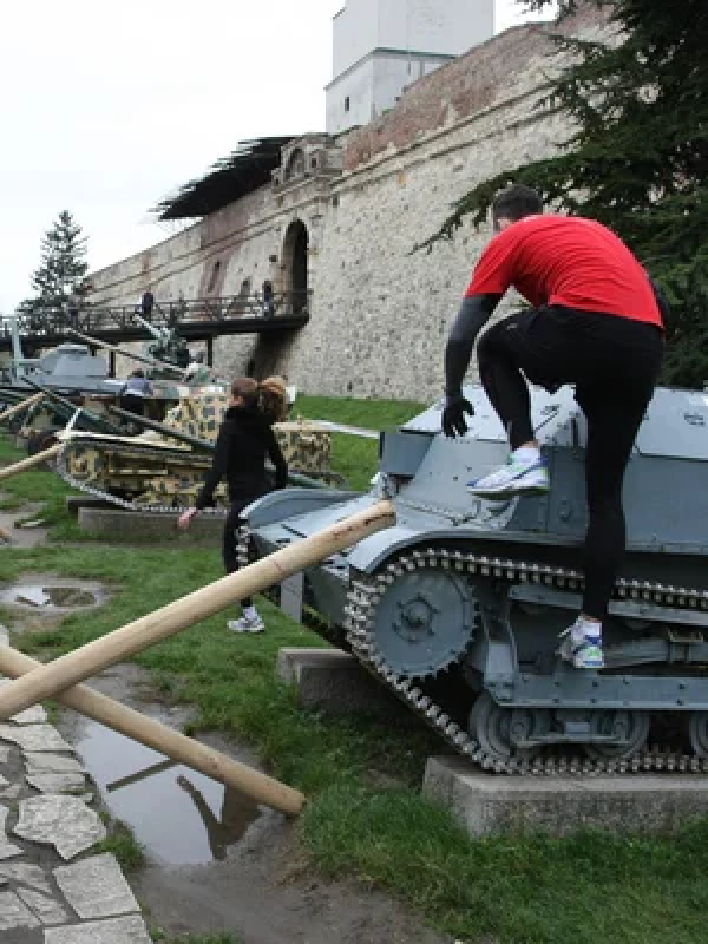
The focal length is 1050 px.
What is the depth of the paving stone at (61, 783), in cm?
454.7
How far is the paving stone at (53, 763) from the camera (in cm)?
476.2
